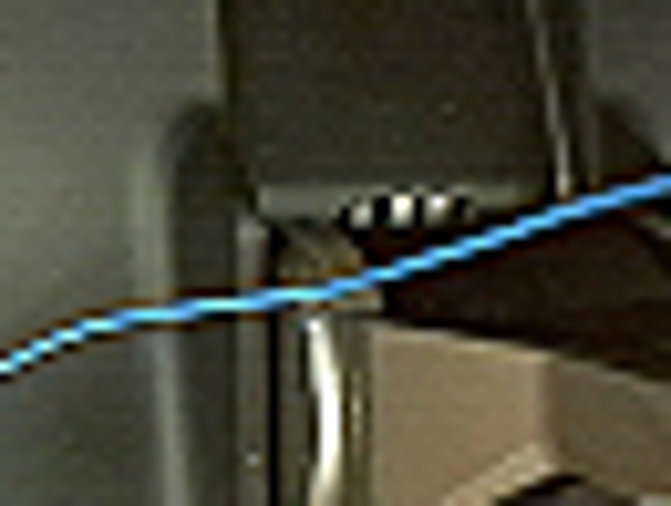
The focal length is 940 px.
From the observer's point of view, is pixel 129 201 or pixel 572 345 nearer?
pixel 572 345

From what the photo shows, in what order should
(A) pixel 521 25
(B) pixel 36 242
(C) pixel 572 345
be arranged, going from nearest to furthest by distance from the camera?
(C) pixel 572 345 < (B) pixel 36 242 < (A) pixel 521 25

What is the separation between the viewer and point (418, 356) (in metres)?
0.297

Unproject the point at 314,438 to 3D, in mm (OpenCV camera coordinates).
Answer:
(-8, 66, 340)

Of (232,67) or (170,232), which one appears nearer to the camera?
(170,232)

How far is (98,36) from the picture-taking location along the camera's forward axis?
0.396 m

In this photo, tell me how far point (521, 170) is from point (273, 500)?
22.2 centimetres

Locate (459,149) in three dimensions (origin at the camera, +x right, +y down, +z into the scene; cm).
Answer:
(6.2, -5.3, 48.2)

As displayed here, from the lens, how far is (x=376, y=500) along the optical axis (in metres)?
0.321

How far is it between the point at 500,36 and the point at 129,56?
20.5 centimetres

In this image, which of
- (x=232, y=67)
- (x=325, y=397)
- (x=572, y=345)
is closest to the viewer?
(x=572, y=345)

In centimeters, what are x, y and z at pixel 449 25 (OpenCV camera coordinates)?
(5.8, -11.9, 48.9)

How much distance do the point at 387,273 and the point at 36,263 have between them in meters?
0.154

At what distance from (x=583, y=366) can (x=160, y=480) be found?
8.04 inches

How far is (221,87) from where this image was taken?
41.1 cm

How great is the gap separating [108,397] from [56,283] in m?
0.051

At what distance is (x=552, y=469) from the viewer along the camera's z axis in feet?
0.858

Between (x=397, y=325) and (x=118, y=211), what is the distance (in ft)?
0.477

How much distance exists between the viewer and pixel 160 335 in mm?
383

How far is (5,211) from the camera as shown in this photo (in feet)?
1.241

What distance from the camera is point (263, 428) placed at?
367 millimetres

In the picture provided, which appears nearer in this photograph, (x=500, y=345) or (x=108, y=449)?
(x=500, y=345)

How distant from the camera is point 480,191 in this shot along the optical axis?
1.586ft
